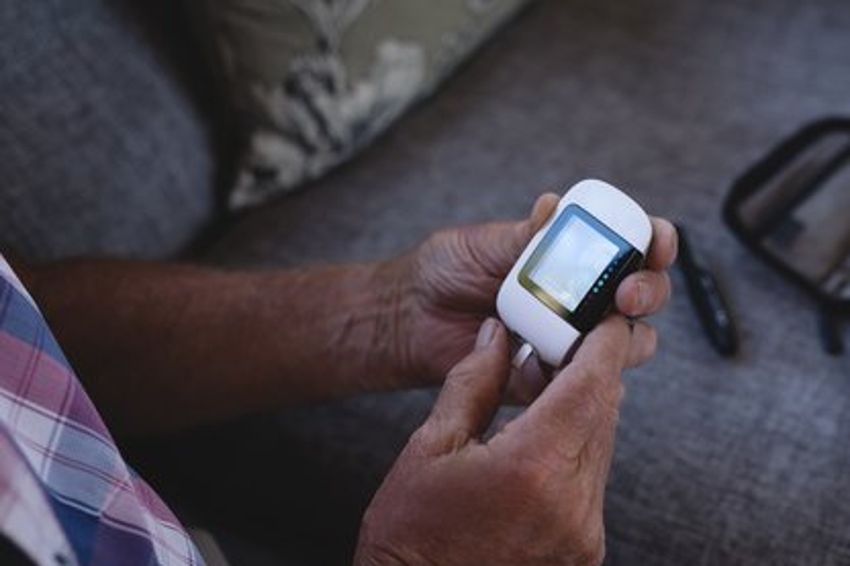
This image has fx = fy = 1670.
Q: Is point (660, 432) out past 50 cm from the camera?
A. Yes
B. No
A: A
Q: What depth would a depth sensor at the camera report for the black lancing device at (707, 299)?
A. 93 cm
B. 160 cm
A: A
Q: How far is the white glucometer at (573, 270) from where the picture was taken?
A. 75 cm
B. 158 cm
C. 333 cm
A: A
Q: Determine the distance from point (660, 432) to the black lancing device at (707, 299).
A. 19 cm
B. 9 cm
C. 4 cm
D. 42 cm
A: B
